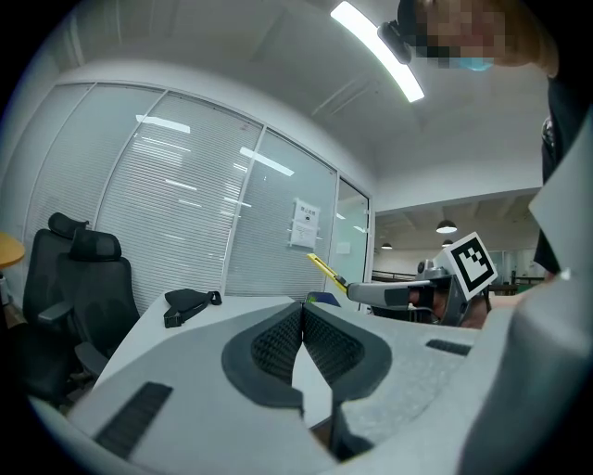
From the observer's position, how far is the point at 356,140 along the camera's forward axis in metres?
2.084

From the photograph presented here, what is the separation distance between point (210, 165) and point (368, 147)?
2782 millimetres

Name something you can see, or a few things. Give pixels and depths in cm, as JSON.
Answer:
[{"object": "knife", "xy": [327, 270], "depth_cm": 20.7}]

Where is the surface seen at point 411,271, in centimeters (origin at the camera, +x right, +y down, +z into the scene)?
(436.5, 134.2, 439.8)

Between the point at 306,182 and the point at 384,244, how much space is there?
219.39 inches

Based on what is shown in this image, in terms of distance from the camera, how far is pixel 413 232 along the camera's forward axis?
462.9cm

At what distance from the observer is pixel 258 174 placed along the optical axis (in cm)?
115.0

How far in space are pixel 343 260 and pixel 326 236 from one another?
47.1 centimetres

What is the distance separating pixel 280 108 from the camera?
4.206 feet

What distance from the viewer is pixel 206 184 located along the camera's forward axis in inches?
35.64

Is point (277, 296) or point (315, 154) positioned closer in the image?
point (277, 296)

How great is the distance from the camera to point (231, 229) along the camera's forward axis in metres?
1.006

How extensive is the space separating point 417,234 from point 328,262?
5277mm

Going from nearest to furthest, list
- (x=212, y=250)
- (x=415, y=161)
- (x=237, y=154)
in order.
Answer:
(x=212, y=250)
(x=237, y=154)
(x=415, y=161)

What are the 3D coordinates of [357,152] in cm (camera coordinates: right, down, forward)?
(100.6, -141.7, 205.6)

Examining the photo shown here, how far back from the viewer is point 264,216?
117.0cm

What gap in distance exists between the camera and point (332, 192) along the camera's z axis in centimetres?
166.3

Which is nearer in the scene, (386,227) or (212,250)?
(212,250)
